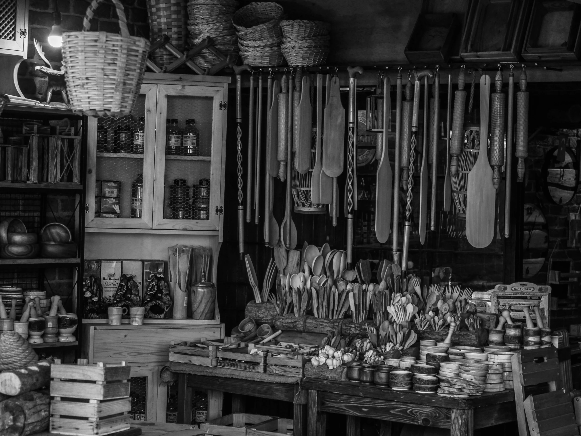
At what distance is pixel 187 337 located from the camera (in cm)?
511

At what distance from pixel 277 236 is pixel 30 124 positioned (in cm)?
159

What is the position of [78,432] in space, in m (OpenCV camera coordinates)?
(-0.76, 0.76, 3.04)

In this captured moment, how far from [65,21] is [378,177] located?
84.7 inches

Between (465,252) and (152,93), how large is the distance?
211 cm

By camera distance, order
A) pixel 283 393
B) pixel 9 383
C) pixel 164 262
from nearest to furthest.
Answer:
1. pixel 9 383
2. pixel 283 393
3. pixel 164 262

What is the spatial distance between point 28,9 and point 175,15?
0.89 meters

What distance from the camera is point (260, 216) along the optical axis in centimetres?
556

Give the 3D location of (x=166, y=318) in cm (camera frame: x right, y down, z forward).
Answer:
(-76, 61, 524)

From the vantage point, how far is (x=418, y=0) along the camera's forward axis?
203 inches

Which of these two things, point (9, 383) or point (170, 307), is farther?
point (170, 307)

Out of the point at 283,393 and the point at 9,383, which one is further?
the point at 283,393

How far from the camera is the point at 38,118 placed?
16.6 feet

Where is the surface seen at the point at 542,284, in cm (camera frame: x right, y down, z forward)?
(202, 53, 684)

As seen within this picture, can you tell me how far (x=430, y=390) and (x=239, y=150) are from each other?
201 cm

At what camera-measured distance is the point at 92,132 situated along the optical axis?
507 centimetres

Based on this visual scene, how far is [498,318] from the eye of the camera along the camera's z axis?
448 cm

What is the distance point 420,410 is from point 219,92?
92.6 inches

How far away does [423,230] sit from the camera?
485 centimetres

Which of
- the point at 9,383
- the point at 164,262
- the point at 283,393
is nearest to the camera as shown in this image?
the point at 9,383

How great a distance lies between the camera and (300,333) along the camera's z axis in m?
4.88

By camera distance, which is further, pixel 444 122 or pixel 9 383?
pixel 444 122

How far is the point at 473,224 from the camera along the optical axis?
15.4 ft
